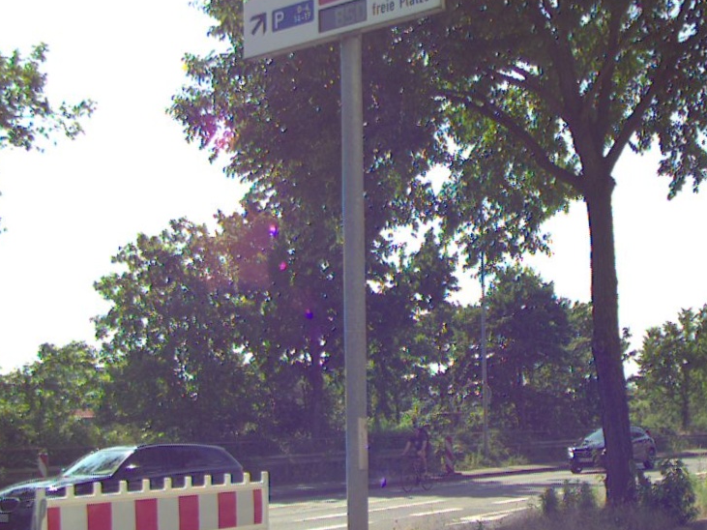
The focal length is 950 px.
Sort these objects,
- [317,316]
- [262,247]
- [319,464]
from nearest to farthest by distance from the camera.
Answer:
[319,464] < [262,247] < [317,316]

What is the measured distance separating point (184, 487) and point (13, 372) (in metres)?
18.2

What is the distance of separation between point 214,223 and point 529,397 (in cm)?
2013

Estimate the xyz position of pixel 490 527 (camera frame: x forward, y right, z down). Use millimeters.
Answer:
(11671, 1729, 3155)

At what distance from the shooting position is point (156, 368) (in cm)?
2957

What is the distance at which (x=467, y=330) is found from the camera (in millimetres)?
42606

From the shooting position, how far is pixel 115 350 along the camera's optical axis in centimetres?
2922

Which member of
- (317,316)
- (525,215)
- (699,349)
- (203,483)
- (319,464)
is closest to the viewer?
(203,483)

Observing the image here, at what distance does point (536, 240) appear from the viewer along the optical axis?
17.8 meters

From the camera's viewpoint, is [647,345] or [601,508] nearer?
[601,508]

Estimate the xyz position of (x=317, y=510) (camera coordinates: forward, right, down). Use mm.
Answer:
(16212, -624, 4092)

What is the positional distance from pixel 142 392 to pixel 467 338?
17009 millimetres

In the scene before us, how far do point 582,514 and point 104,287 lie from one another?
21.8 meters

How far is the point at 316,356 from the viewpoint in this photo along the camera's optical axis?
104 feet

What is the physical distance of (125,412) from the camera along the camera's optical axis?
26.7 metres

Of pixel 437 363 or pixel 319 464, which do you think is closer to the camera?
pixel 319 464

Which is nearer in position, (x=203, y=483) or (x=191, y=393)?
(x=203, y=483)

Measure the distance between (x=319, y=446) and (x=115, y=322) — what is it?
7.57m

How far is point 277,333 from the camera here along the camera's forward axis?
32.1 m

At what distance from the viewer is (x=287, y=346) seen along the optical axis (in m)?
34.1

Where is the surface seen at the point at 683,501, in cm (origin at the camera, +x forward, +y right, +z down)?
(1296, 458, 314)

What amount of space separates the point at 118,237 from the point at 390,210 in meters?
13.2

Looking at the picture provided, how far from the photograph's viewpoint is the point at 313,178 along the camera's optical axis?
12240mm
